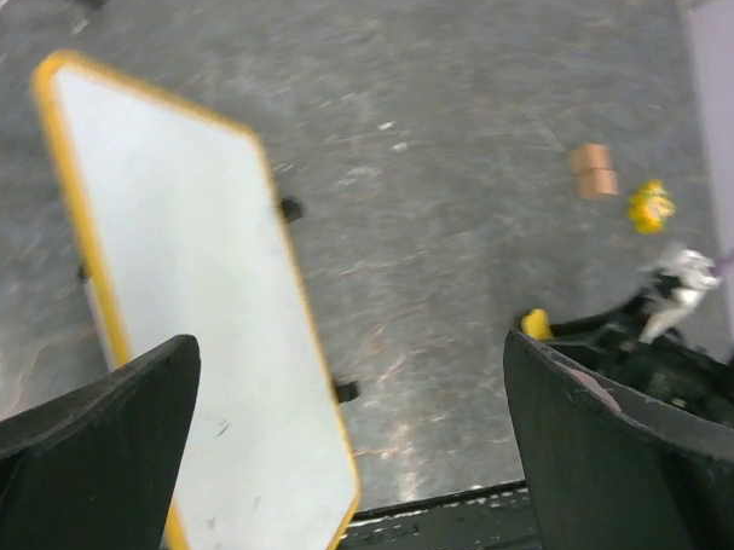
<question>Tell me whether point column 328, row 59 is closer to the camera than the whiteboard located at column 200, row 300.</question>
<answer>no</answer>
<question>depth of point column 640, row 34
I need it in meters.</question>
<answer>Roughly 0.775 m.</answer>
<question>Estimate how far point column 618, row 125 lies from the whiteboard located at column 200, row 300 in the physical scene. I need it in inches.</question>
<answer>Around 25.5 in.</answer>
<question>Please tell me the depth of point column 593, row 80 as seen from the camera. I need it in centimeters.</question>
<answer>69.7 cm from the camera.</answer>
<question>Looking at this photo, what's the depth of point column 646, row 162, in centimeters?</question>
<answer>Point column 646, row 162 sits about 73.1 cm away.</answer>
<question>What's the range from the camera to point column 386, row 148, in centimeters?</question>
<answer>Looks like 50.3 cm.</answer>
